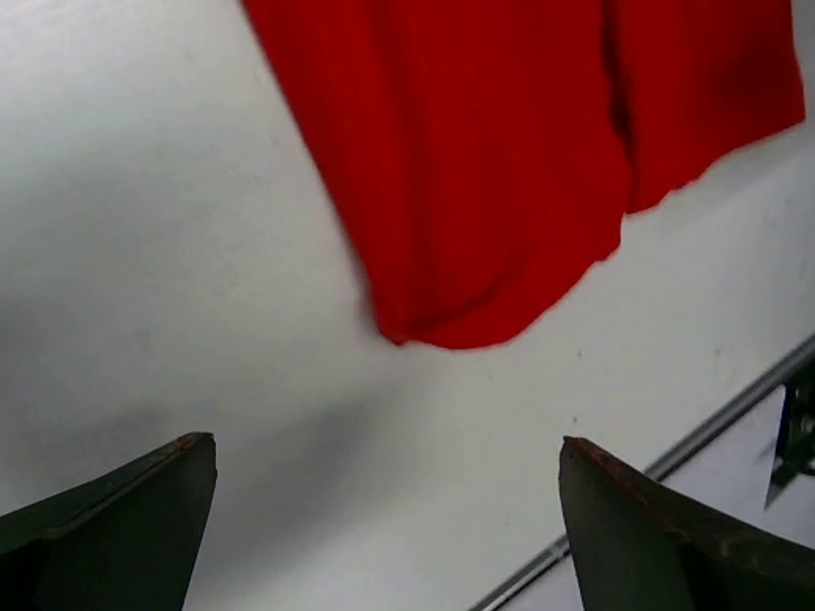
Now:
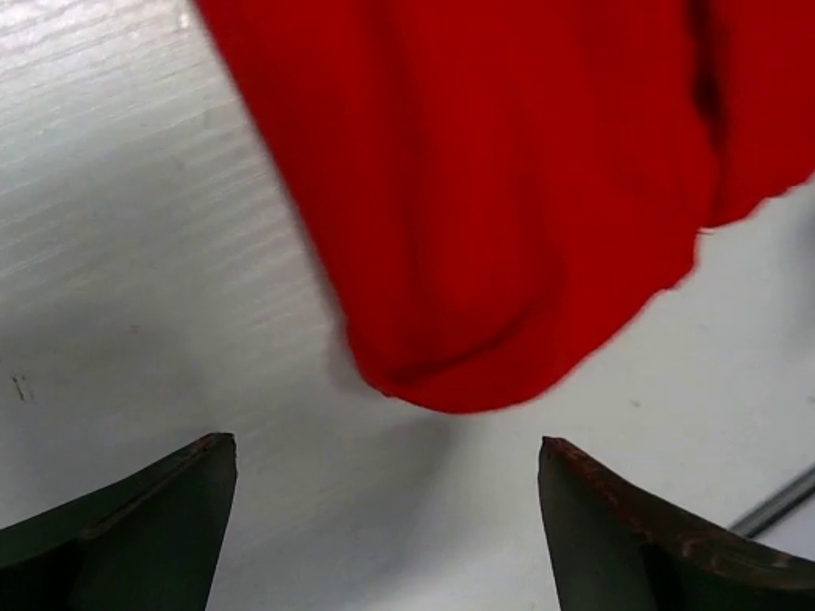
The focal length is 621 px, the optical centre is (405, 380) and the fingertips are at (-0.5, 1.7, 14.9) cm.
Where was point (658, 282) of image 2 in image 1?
[594, 255]
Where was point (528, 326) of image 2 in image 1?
[502, 293]
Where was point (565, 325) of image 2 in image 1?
[527, 292]
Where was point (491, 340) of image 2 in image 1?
[475, 305]
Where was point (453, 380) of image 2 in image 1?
[449, 329]
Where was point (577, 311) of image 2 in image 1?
[536, 281]
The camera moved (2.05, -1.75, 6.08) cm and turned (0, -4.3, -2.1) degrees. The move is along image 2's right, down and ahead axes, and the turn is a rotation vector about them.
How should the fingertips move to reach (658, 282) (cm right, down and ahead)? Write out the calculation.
Same point in image 1: (594, 255)
Lens distortion: small, but the parallax is too slight for a reliable depth
Estimated depth: about 19.4 cm
Right of the camera = (x - centre x) * depth / focal length = (658 - 405) * 19.4 / 621 = 7.9 cm
Down from the camera = (y - centre y) * depth / focal length = (282 - 380) * 19.4 / 621 = -3.1 cm
From the fingertips = (right, down, depth) - fingertips = (7.9, -3.1, 19.4) - (-0.5, 1.7, 14.9) = (8.4, -4.8, 4.5) cm
Between the fingers? no
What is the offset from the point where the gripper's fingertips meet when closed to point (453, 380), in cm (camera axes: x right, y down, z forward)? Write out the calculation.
Same point in image 1: (449, 329)
Lens distortion: small
With the camera's turn undone = (449, 329) rotated by (0, 4.3, 2.1) degrees = (498, 331)
Shift in y = 331 - 380 = -49 px
Pixels from centre = 331 - 380 = -49 px
Depth = (focal length * move down - pixels from centre * move ahead) / shift = (621 * (-1.75) - (-49) * 6.08) / (-49) = (-1086.75 - (-297.92)) / (-49) = -788.83 / (-49) = 16.1 cm
Right of the camera = (x - centre x) * depth / focal length = (453 - 405) * 16.1 / 621 = 1.2 cm
Down from the camera = (y - centre y) * depth / focal length = (380 - 380) * 16.1 / 621 = 0.0 cm
From the fingertips = (right, down, depth) - fingertips = (1.2, 0.0, 16.1) - (-0.5, 1.7, 14.9) = (1.7, -1.7, 1.2) cm
Between the fingers? no
